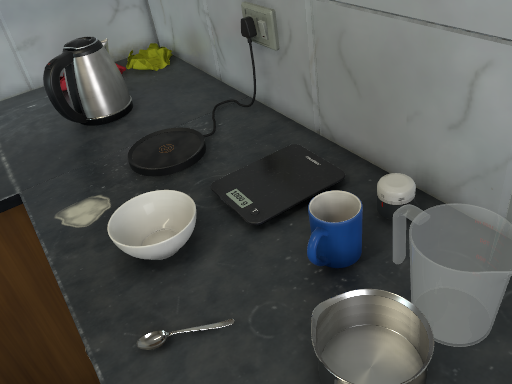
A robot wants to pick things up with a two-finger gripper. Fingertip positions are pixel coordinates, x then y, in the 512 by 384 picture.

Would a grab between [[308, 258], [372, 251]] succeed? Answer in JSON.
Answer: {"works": false, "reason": "misses"}

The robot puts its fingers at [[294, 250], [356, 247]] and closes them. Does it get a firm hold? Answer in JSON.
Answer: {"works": false, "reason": "off_balance"}

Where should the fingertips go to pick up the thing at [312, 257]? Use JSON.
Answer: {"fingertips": [[305, 228], [366, 227]]}

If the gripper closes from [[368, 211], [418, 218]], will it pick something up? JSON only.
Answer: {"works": false, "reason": "misses"}

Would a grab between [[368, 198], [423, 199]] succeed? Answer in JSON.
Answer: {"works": true}

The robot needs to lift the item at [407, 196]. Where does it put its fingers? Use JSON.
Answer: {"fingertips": [[370, 196], [421, 197]]}

